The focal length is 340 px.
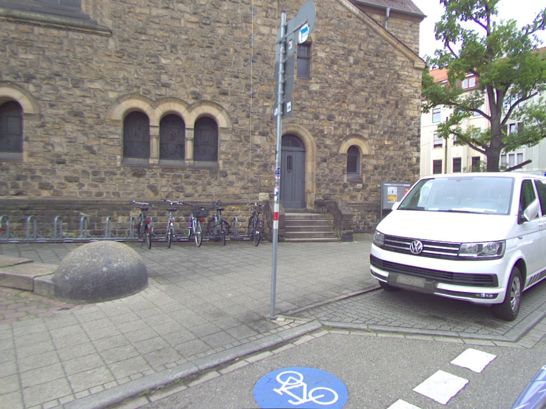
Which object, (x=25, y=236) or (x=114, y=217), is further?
(x=114, y=217)

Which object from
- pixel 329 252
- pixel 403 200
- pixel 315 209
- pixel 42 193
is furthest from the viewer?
pixel 315 209

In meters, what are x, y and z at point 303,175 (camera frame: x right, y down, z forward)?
(1.18, -1.06, 12.92)

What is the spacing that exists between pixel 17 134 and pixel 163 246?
5281 mm

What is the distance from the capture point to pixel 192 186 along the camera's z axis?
415 inches

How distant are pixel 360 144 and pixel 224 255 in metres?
7.83

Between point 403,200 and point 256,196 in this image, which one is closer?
point 403,200

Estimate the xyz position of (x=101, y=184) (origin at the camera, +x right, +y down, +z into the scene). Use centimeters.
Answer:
(-493, -56, 987)

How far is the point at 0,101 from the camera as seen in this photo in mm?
9435

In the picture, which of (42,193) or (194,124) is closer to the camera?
(42,193)

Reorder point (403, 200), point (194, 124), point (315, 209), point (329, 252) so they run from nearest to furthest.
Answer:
point (403, 200)
point (329, 252)
point (194, 124)
point (315, 209)

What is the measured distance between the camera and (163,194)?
10331 mm

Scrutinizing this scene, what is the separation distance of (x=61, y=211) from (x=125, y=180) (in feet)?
6.03

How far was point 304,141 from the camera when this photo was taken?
41.9 feet

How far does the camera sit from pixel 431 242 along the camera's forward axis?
172 inches

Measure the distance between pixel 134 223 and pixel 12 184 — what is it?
335 cm

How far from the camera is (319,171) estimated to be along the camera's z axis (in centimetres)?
1277

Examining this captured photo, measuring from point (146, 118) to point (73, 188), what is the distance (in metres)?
2.89

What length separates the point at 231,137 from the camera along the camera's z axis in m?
10.8

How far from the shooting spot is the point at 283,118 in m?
4.19

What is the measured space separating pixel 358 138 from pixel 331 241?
15.7 ft

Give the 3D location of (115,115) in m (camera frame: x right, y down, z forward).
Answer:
(-4.60, -2.50, 9.98)

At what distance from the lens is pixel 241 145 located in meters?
10.9
